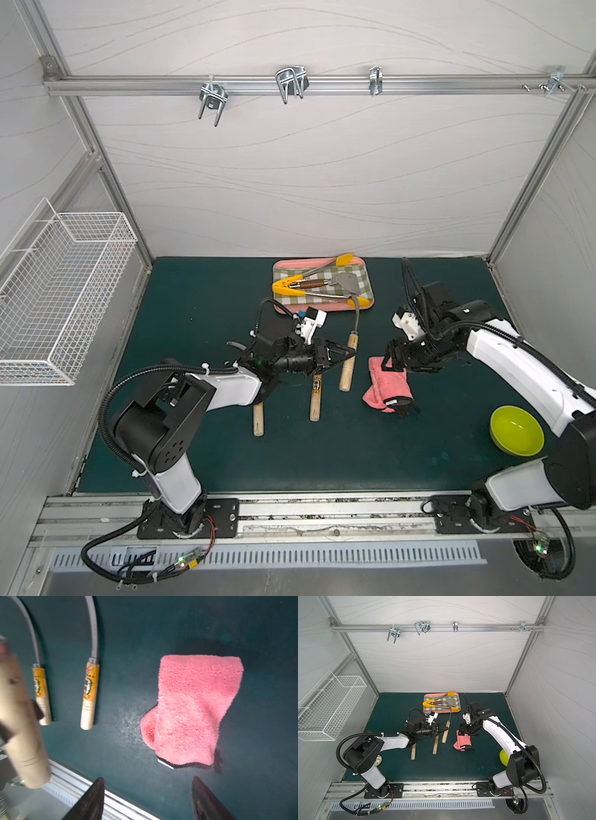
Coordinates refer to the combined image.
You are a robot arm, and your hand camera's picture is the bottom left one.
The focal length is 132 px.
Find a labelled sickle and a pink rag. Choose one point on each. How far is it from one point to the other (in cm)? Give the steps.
Labelled sickle: pixel (89, 687), depth ≈ 24.7 cm
Pink rag: pixel (192, 709), depth ≈ 15.0 cm
Difference in the image plane ≈ 16.3 cm
Depth difference = 24.7 - 15.0 = 9.7 cm
Straight-line distance = √(difference in the image plane² + depth difference²) = √(16.3² + 9.7²) = 19.0 cm
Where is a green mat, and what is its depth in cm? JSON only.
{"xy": [278, 677], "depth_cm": 16.4}
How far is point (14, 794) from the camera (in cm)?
54.9
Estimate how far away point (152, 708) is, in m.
0.23
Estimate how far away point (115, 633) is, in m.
0.23
